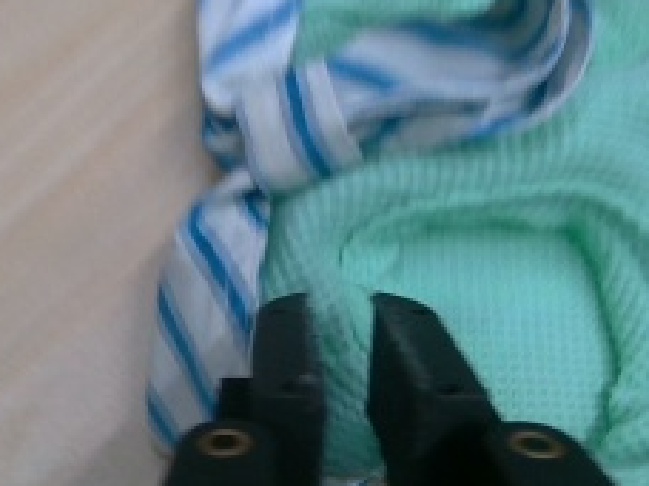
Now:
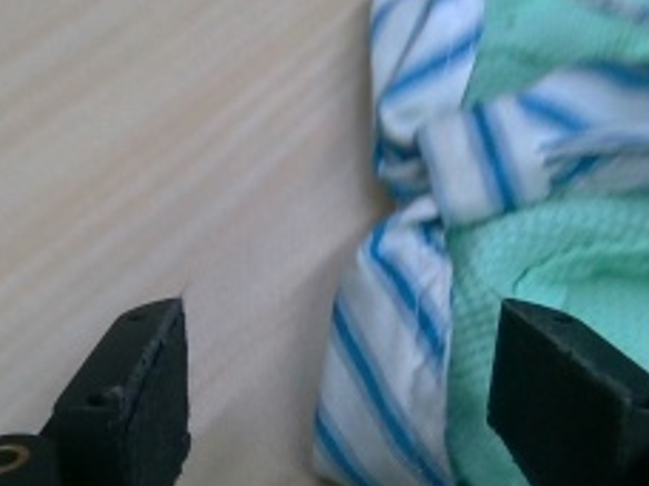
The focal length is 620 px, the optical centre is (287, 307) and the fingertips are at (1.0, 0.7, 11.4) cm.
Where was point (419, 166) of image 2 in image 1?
[238, 136]
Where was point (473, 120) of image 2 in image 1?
[285, 88]
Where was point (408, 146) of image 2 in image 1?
[228, 116]
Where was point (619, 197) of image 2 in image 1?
[429, 153]
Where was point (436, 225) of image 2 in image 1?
[257, 196]
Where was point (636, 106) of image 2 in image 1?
[443, 63]
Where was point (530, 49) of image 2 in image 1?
[352, 9]
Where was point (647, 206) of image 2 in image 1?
[456, 160]
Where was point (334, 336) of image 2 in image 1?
[158, 318]
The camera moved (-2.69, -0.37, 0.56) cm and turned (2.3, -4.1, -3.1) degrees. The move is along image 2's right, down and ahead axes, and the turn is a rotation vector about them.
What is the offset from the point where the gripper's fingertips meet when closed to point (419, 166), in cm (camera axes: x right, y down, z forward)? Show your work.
Same point in image 1: (238, 136)
Lens distortion: small
Without the rotation = (238, 136) rotated by (-2.3, 4.1, 3.1) degrees = (291, 162)
Parallax in x = 291 - 419 = -128 px
Pixels from centre = 291 - 287 = 4 px
Depth = (focal length * move right - pixels from centre * move ahead) / parallax = (620 * (-2.69) - 4 * 0.56) / (-128) = (-1667.8 - 2.24) / (-128) = -1670.04 / (-128) = 13.0 cm
Right of the camera = (x - centre x) * depth / focal length = (419 - 287) * 13.0 / 620 = 2.8 cm
Down from the camera = (y - centre y) * depth / focal length = (166 - 307) * 13.0 / 620 = -3.0 cm
From the fingertips = (right, down, depth) - fingertips = (2.8, -3.0, 13.0) - (1.0, 0.7, 11.4) = (1.8, -3.7, 1.6) cm
Between the fingers? no
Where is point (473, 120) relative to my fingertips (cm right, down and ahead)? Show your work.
Same point in image 1: (285, 88)
Lens distortion: small
Without the rotation = (285, 88) rotated by (-2.3, 4.1, 3.1) degrees = (340, 116)
Parallax in x = 340 - 473 = -133 px
Pixels from centre = 340 - 287 = 53 px
Depth = (focal length * move right - pixels from centre * move ahead) / parallax = (620 * (-2.69) - 53 * 0.56) / (-133) = (-1667.8 - 29.68) / (-133) = -1697.48 / (-133) = 12.8 cm
Right of the camera = (x - centre x) * depth / focal length = (473 - 287) * 12.8 / 620 = 3.8 cm
Down from the camera = (y - centre y) * depth / focal length = (120 - 307) * 12.8 / 620 = -3.9 cm
From the fingertips = (right, down, depth) - fingertips = (3.8, -3.9, 12.8) - (1.0, 0.7, 11.4) = (2.8, -4.6, 1.4) cm
Between the fingers? no
